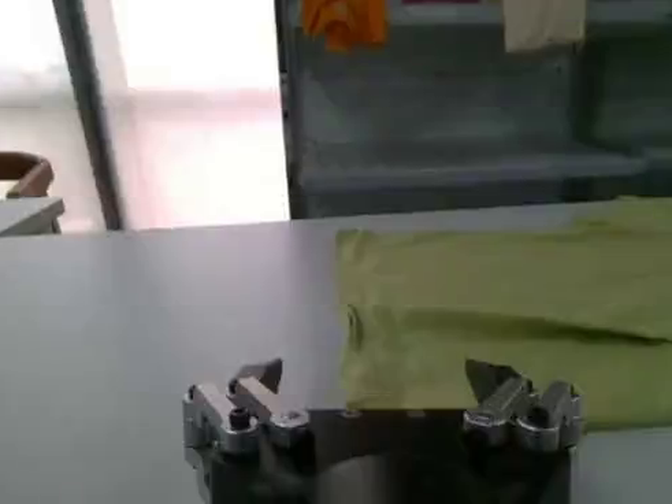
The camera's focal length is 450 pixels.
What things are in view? A gripper, a table, green fabric, grey shelves, hanging orange and beige fabric, bright windows and part of a brown chair are in view.
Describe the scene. A piece of yellow-green fabric lies on a pale table, with a dark gripper with metal parts in the foreground. Behind the table are grey shelves with an orange and a beige fabric item hanging at the top. Bright windows are on the left, near part of a brown chair.
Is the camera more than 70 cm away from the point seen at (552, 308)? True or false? False.
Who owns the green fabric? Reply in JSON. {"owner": null, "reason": "The photo can't show who owns it."}
